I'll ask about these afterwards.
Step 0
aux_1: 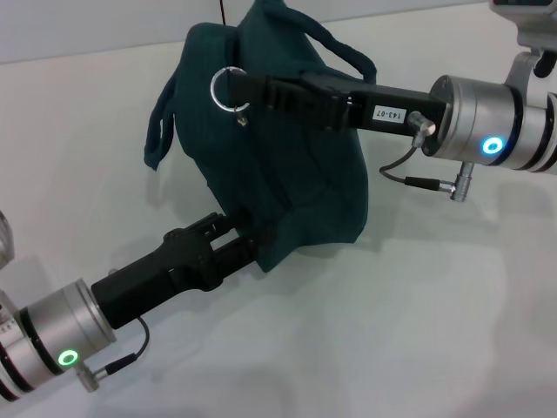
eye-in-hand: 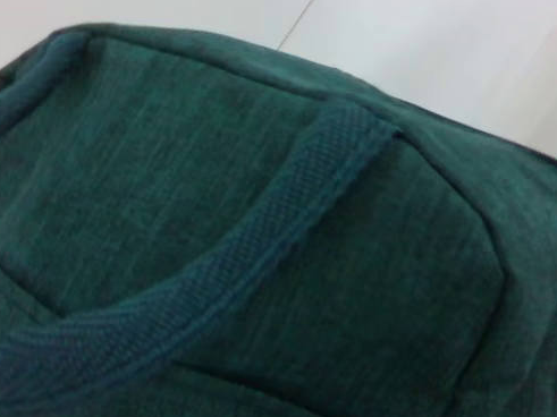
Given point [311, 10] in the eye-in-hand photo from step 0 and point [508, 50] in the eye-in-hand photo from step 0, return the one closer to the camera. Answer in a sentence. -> Of point [311, 10] in the eye-in-hand photo from step 0 and point [508, 50] in the eye-in-hand photo from step 0, nearest the camera position is point [311, 10] in the eye-in-hand photo from step 0.
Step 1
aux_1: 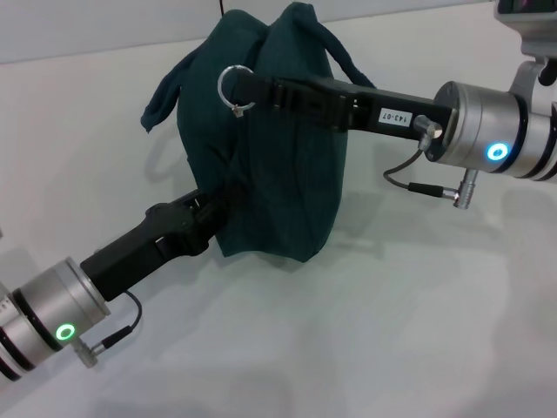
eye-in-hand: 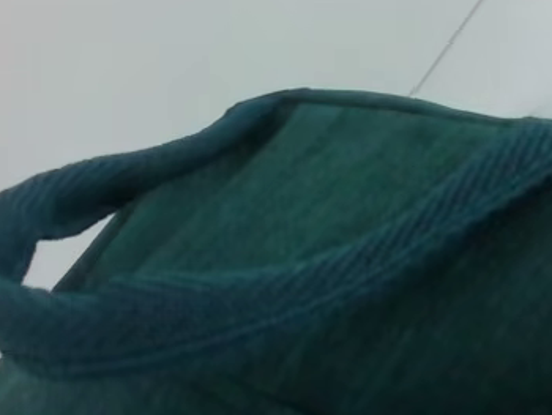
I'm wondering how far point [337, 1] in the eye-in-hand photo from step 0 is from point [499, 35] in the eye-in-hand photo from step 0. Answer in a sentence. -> The real-world distance between point [499, 35] in the eye-in-hand photo from step 0 and point [337, 1] in the eye-in-hand photo from step 0 is approximately 49.4 centimetres.
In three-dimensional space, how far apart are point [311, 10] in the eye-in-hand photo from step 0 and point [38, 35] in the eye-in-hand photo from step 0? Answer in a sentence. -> A straight line from point [311, 10] in the eye-in-hand photo from step 0 to point [38, 35] in the eye-in-hand photo from step 0 would be 30.6 centimetres long.
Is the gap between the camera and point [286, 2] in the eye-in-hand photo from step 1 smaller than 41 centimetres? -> nope
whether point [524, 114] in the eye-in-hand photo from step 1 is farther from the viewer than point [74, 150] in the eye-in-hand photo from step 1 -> yep
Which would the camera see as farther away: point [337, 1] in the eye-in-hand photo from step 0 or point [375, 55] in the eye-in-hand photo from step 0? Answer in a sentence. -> Between point [337, 1] in the eye-in-hand photo from step 0 and point [375, 55] in the eye-in-hand photo from step 0, the greater distance from the camera belongs to point [375, 55] in the eye-in-hand photo from step 0.
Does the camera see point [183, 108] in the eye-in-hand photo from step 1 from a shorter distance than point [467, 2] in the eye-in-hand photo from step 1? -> yep
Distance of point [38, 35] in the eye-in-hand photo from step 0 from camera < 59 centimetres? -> yep
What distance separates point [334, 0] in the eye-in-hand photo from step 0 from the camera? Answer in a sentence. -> Point [334, 0] in the eye-in-hand photo from step 0 sits 71.1 centimetres from the camera.
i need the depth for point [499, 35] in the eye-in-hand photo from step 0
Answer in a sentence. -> As far as I can tell, point [499, 35] in the eye-in-hand photo from step 0 is 111.4 centimetres from the camera.
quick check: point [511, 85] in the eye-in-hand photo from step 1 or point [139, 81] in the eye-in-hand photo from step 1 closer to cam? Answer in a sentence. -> In the comparison between point [511, 85] in the eye-in-hand photo from step 1 and point [139, 81] in the eye-in-hand photo from step 1, the closer to the camera is point [139, 81] in the eye-in-hand photo from step 1.
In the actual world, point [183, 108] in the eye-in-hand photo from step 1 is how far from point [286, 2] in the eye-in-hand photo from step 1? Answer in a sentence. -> The vector from point [183, 108] in the eye-in-hand photo from step 1 to point [286, 2] in the eye-in-hand photo from step 1 has a length of 8.5 centimetres.
